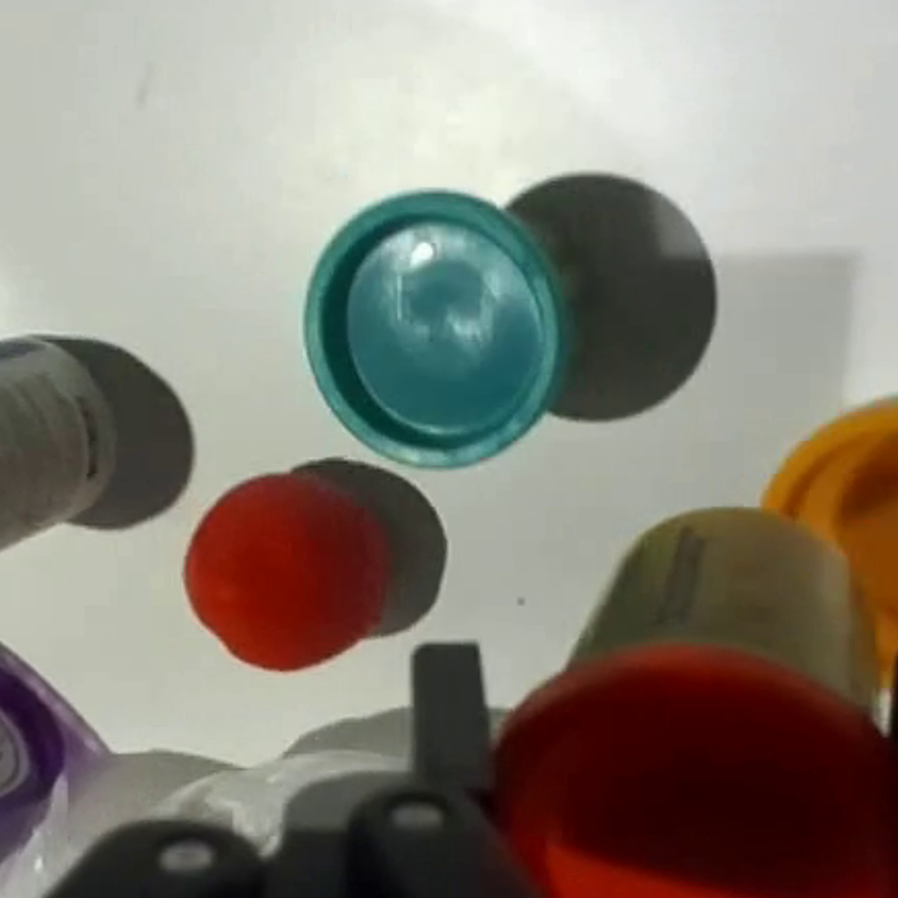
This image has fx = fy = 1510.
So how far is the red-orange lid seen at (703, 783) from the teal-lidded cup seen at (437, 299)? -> around 5.9 inches
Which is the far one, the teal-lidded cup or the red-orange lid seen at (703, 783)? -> the teal-lidded cup
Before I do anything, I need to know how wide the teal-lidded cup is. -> around 2.0 inches
